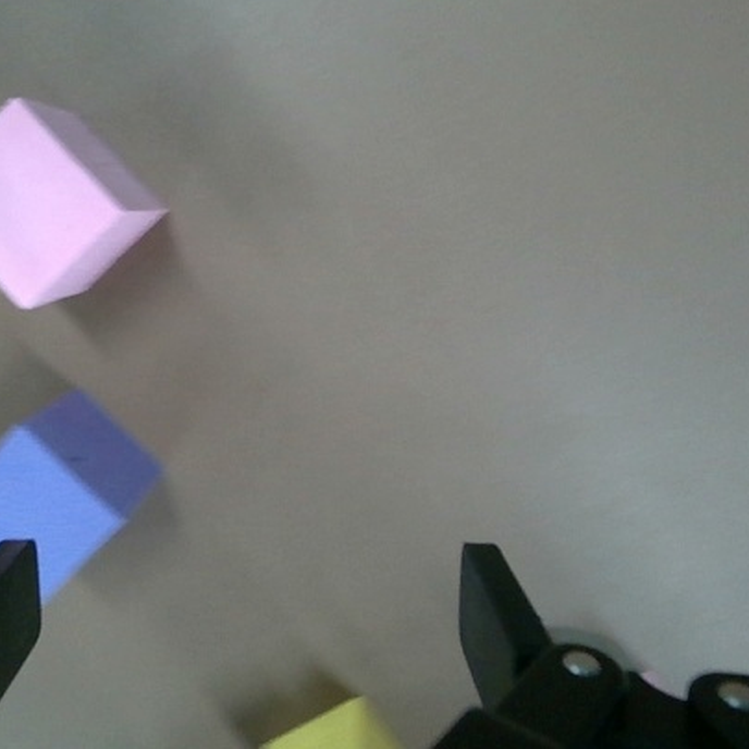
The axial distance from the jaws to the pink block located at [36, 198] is 5 inches.
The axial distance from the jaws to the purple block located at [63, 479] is 5 inches.
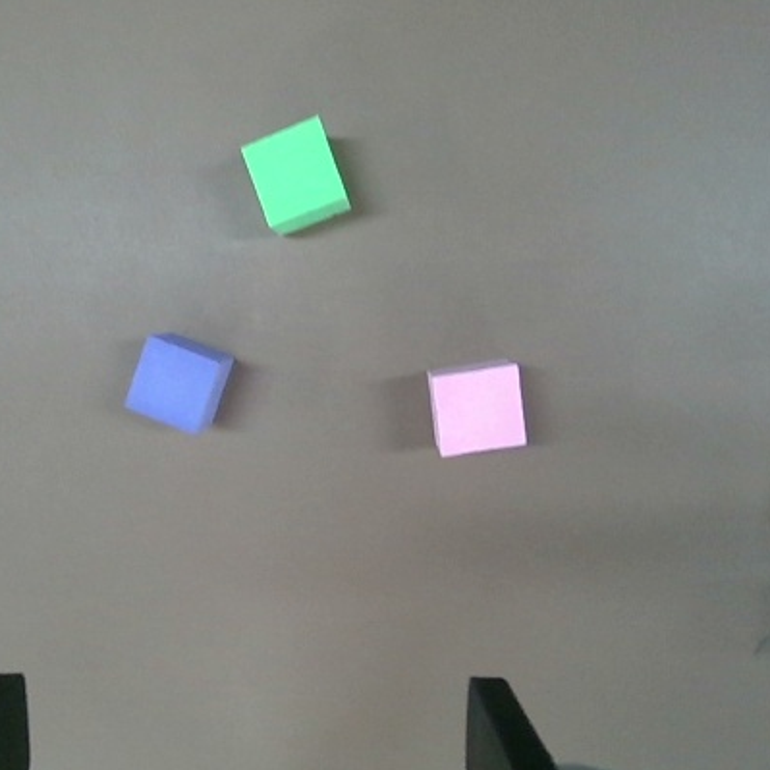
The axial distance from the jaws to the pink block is 15 inches.
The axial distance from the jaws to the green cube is 15 inches.
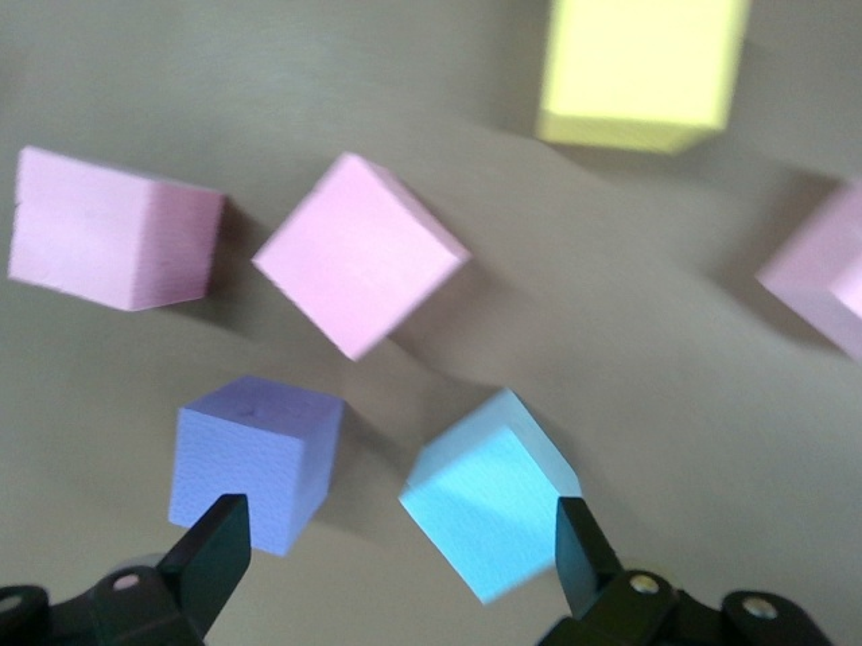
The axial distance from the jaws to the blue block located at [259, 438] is 3 inches.
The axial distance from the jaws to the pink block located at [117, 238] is 3 inches.
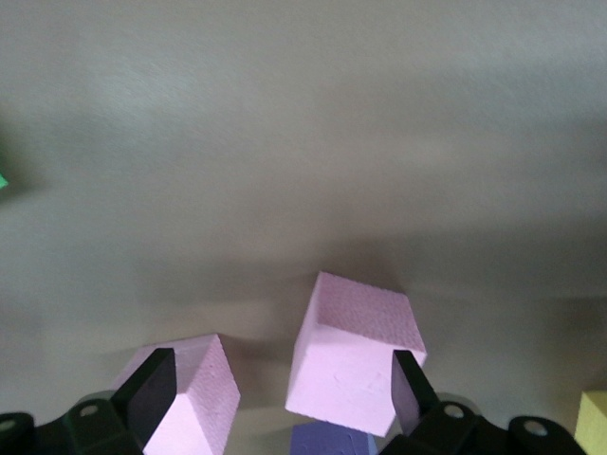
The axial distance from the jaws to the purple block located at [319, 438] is 4 inches.
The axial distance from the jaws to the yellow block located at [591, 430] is 3 inches.
